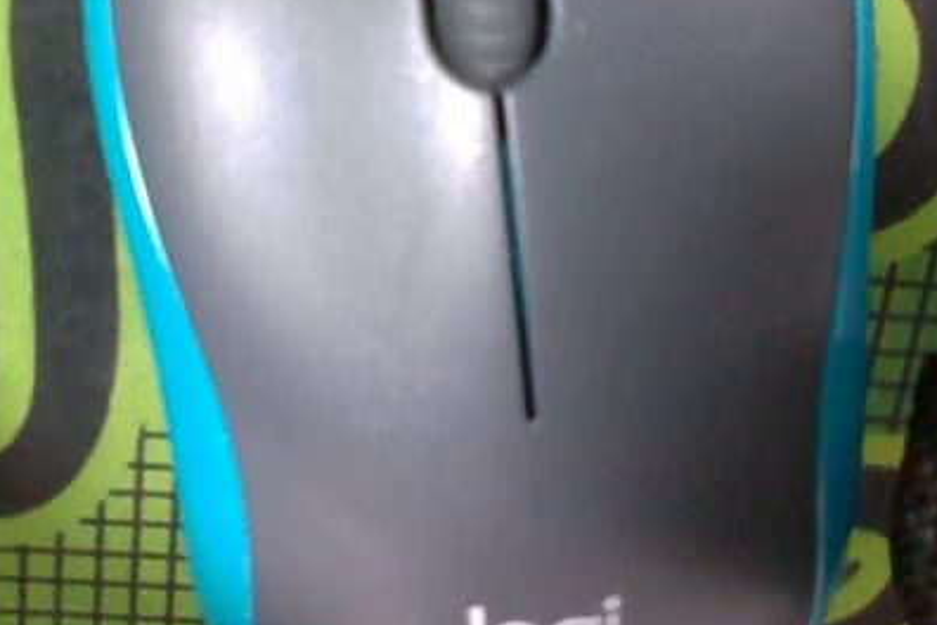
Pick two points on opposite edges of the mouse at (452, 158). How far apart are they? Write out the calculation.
True span ≈ 5.5 cm
Edge pixels: (107, 158), (871, 158)
Span in pixels = 871 - 107 = 764 px
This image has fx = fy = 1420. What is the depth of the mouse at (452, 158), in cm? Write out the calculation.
Distance from the camera = focal length * true span / span in pixels = 1420 * 5.5 / 764 = 10.2 cm
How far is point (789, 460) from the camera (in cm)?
10.4
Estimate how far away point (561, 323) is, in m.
0.099
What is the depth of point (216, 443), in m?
0.105
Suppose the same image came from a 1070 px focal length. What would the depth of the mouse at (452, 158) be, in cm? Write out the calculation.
Distance from the camera = focal length * true span / span in pixels = 1070 * 5.5 / 764 = 7.7 cm
